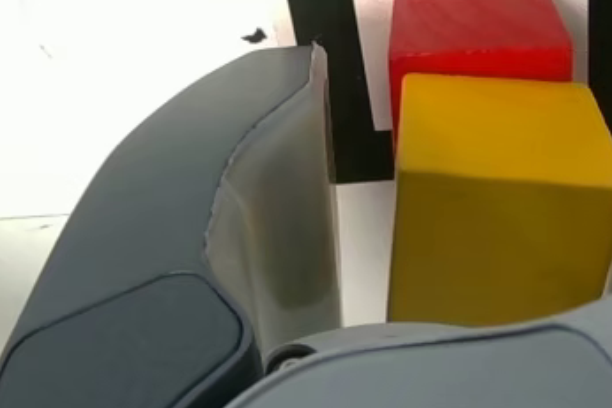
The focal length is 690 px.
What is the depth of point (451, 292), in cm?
12.8
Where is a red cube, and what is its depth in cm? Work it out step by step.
Position in the image: (469, 32)
Edge pixels: (390, 68), (572, 54)
Span in pixels = √((572 − 390)² + (68 − 54)²) = 183 px
Real span ≈ 3.9 cm
Distance from the camera = focal length × real span ÷ span in pixels = 690 × 3.9 ÷ 183 = 14.7 cm
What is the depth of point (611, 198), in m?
0.113
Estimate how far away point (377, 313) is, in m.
0.244
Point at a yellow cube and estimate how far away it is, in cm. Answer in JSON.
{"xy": [512, 179], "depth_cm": 11.6}
